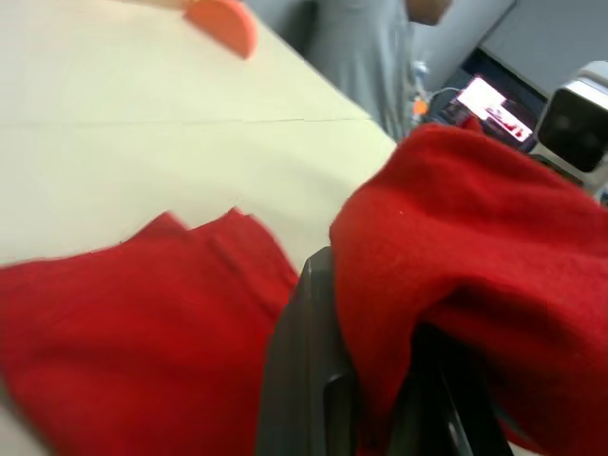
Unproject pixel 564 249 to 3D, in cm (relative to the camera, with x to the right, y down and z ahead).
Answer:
(5.1, 0.4, 7.0)

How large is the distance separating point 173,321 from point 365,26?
0.87 meters

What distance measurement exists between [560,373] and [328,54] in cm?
91.4

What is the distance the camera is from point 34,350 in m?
0.12

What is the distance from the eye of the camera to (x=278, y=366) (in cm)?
6.2

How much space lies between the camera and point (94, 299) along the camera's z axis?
14.3 centimetres

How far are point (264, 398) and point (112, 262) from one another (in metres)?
0.13

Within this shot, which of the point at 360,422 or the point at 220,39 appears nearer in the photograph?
the point at 360,422

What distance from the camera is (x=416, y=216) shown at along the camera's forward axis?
0.07 meters

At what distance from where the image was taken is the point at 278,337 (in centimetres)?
6.7

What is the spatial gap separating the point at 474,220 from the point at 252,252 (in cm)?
15.7

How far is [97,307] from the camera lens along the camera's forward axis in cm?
14.2

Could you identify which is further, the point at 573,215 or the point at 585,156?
the point at 585,156

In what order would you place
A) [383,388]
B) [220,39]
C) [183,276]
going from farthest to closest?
1. [220,39]
2. [183,276]
3. [383,388]

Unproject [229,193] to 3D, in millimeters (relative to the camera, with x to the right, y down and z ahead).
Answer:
(-48, -22, 247)

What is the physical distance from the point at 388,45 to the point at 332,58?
0.454 ft

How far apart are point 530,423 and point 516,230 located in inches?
1.34

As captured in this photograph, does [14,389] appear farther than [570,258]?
Yes

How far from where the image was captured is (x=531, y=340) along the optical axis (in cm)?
5.6

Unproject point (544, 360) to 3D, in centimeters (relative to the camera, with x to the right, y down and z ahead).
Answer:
(3.7, 2.0, 5.5)

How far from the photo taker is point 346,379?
56 millimetres

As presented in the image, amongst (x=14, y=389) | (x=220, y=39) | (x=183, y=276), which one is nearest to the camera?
(x=14, y=389)

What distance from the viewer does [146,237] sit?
0.595ft
